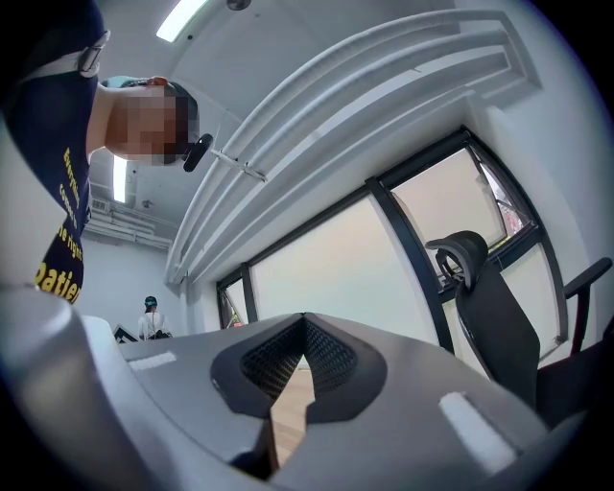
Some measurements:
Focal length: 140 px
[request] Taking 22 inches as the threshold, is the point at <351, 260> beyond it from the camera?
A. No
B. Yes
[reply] B
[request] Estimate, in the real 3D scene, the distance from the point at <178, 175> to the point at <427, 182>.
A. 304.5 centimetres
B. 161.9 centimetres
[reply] A
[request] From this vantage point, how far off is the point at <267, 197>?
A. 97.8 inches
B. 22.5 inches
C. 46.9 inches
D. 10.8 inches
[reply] C
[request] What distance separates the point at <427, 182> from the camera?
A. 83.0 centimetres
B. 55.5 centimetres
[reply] A
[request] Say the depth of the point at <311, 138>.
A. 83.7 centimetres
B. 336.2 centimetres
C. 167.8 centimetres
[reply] A
